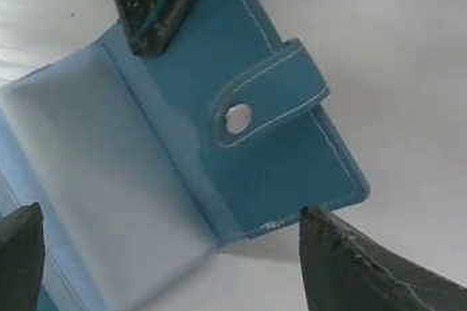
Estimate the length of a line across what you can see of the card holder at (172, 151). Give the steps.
True span ≈ 9.9 cm
Opposite edges: (90, 44), (206, 256)
Span in the image = √((206 - 90)² + (256 - 44)²) = 242 px
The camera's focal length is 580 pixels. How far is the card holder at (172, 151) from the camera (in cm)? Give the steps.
Depth = focal length · true span / span in the image = 580 · 9.9 / 242 = 23.7 cm
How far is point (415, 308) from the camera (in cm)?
8.2
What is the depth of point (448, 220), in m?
0.291
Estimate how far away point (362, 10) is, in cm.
29.7
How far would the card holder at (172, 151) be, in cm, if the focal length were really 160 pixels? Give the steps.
Depth = focal length · true span / span in the image = 160 · 9.9 / 242 = 6.5 cm
